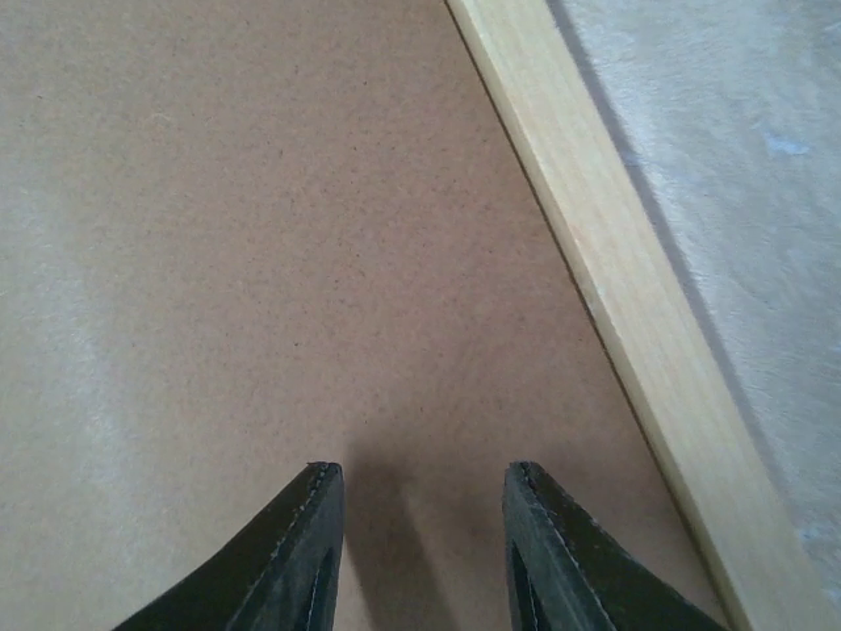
Gripper needs to go left or right to reach the brown board at (264, 263)?
left
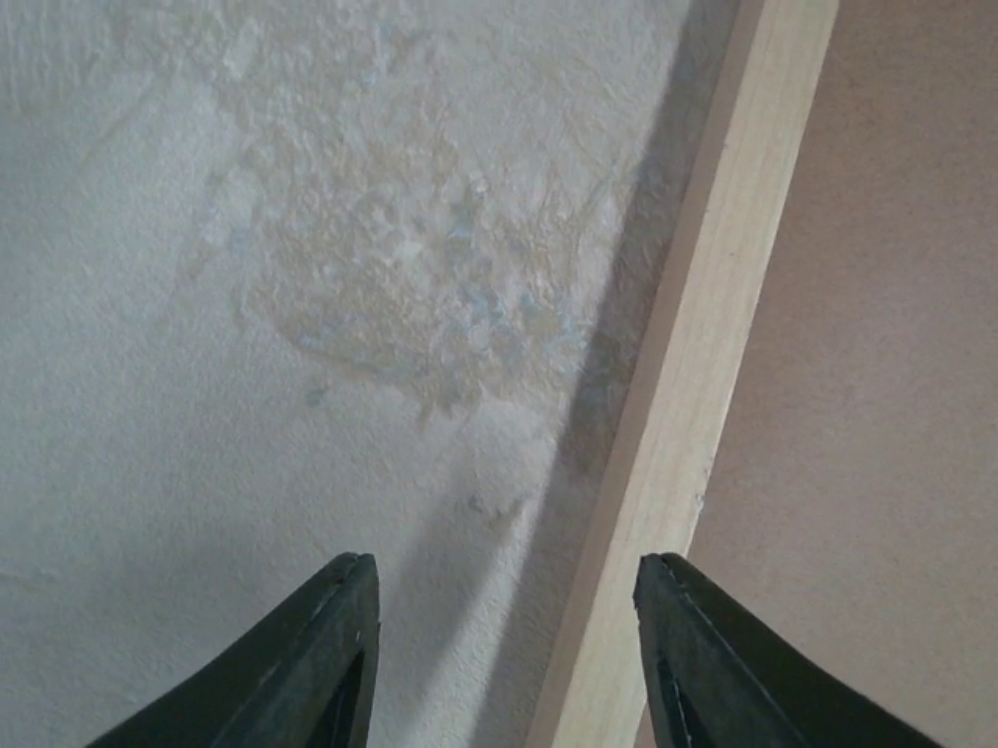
Gripper needs to go left or right to reach the wooden bar at (702, 345)?
right
